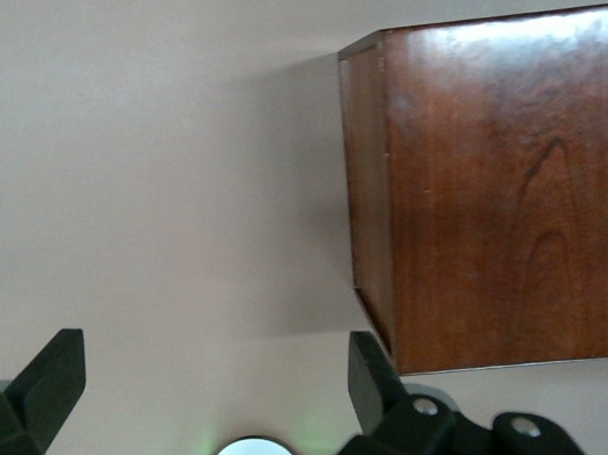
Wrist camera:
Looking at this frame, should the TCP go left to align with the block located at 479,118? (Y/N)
N.
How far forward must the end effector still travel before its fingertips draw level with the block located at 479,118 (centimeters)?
Approximately 25.5 cm.
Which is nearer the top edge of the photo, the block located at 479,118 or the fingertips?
The block located at 479,118.
